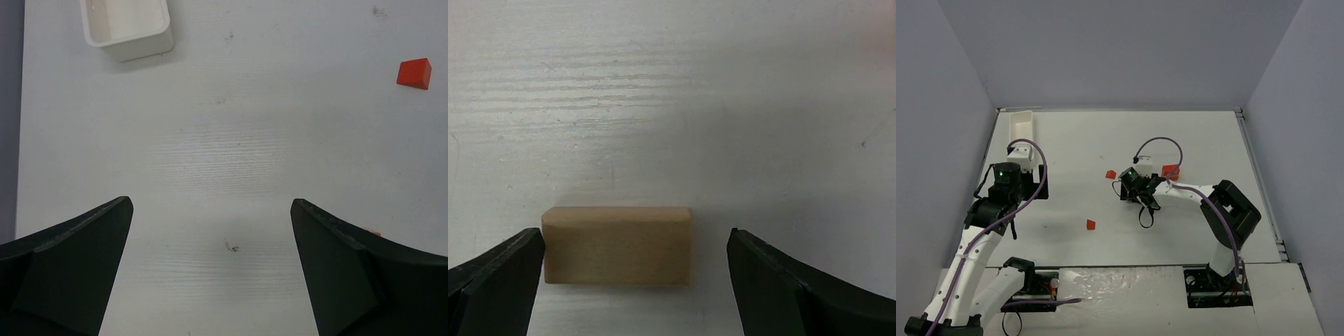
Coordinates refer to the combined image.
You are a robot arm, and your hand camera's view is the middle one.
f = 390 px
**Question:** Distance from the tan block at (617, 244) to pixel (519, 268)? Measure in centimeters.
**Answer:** 3.8

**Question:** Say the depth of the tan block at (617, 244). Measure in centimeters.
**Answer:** 14.3

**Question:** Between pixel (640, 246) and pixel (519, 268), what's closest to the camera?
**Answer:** pixel (519, 268)

